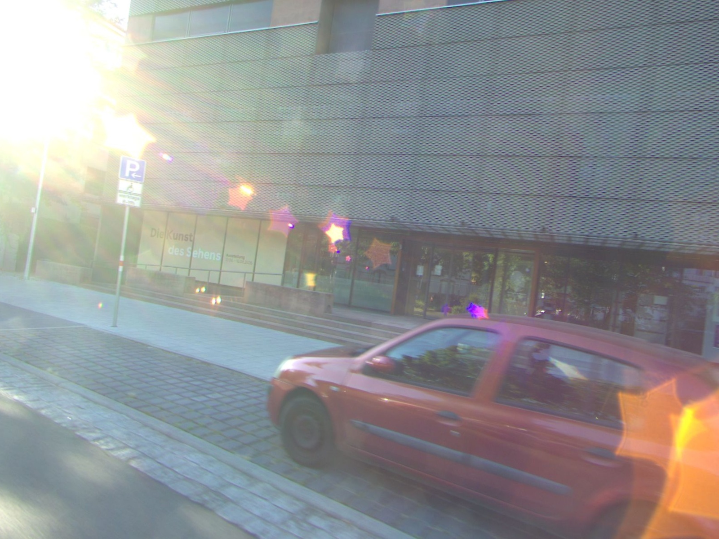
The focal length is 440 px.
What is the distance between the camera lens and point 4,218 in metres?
19.0

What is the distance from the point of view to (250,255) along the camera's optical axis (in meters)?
17.0

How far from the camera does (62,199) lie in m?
25.7

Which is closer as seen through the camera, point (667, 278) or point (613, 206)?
point (613, 206)

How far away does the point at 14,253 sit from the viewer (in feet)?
62.6

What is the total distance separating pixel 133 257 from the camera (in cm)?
1966

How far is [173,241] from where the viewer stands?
18.8 metres

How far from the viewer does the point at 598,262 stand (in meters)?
21.0

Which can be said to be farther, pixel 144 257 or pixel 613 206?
pixel 144 257

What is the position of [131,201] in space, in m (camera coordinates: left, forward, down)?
(4.40, 8.91, -1.26)

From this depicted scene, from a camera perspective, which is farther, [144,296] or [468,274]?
[468,274]

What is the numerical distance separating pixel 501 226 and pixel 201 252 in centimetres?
1181

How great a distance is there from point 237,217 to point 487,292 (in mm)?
9221

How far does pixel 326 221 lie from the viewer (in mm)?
13941

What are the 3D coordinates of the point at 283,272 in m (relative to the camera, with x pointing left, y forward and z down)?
(2.71, 16.21, 0.13)

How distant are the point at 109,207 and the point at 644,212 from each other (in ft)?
64.9

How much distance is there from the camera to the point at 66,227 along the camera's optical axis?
22.2m

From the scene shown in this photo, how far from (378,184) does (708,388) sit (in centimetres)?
1239

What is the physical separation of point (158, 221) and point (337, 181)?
8.96m

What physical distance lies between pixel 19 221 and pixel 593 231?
2175cm

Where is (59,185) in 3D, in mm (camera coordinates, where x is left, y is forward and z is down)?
(13580, 21098, -3675)

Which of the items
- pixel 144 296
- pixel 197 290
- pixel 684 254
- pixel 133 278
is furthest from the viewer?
pixel 197 290

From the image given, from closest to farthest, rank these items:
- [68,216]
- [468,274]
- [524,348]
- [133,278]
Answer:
[524,348] → [133,278] → [468,274] → [68,216]
